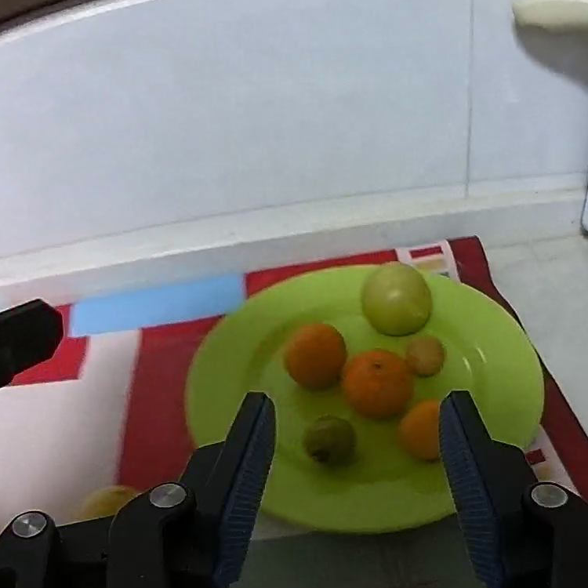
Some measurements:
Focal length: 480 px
Prompt: If the robot shifts sideways to the camera's right, does it go toward or away from the big green fruit @ (395, 298)?
Response: Toward

Prompt: Which vertical rule-of-thirds line is the big green fruit @ (395, 298) nearer to: right or left?
Response: Right

